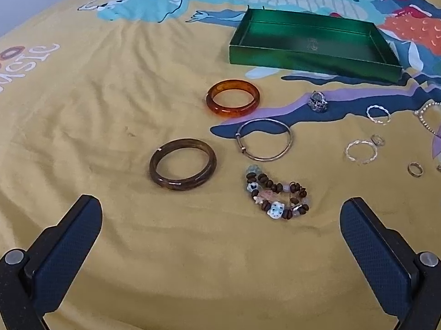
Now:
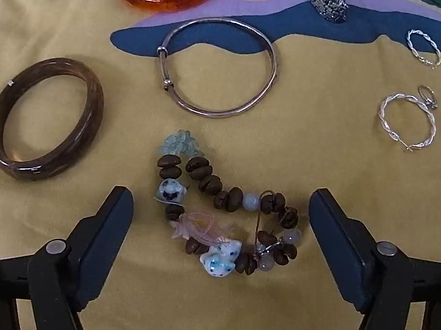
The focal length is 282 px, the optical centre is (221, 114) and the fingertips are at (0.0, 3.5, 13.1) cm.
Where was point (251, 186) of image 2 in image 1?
[285, 182]
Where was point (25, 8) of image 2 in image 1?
[149, 112]
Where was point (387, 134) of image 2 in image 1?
[349, 159]
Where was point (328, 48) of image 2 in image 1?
[317, 125]
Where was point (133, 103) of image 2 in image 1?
[229, 157]
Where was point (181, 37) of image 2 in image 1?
[245, 128]
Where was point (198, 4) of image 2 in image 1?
[251, 112]
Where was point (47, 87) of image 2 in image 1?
[179, 152]
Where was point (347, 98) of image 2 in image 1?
[328, 146]
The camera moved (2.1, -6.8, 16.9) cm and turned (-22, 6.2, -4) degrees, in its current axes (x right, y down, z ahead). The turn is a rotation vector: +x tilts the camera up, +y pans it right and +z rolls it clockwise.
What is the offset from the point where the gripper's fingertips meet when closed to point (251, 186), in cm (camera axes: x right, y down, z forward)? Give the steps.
Match in image 1: (285, 182)
Lens distortion: small
Without the rotation = (285, 182) rotated by (22, -6.2, 4) degrees = (251, 75)
Disparity in y = 75 − 186 = -111 px
Pixels from centre = 75 − 114 = -39 px
Depth = (focal length × move down − pixels from centre × move ahead) ÷ disparity = (282 × (-6.8) − (-39) × 16.9) ÷ (-111) = (-1917.6 − (-659.1)) ÷ (-111) = -1258.5 ÷ (-111) = 11.3 cm
Right of the camera = (x − centre x) × depth ÷ focal length = (251 − 221) × 11.3 ÷ 282 = 1.2 cm
Down from the camera = (y − centre y) × depth ÷ focal length = (186 − 114) × 11.3 ÷ 282 = 2.9 cm
Offset = (right, down, depth) − fingertips = (1.2, 2.9, 11.3) − (0.0, 3.5, 13.1) = (1.2, -0.6, -1.8) cm
Between the fingers? yes
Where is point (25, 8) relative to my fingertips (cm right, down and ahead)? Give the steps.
Match in image 1: (149, 112)
Lens distortion: too large to triangulate
Estimated depth ≈ 16.8 cm
Right of the camera ≈ -15.2 cm
Down from the camera ≈ -8.3 cm
Offset = (right, down, depth) − fingertips = (-15.2, -8.3, 16.8) − (0.0, 3.5, 13.1) = (-15.2, -11.8, 3.7) cm
Between the fingers? no
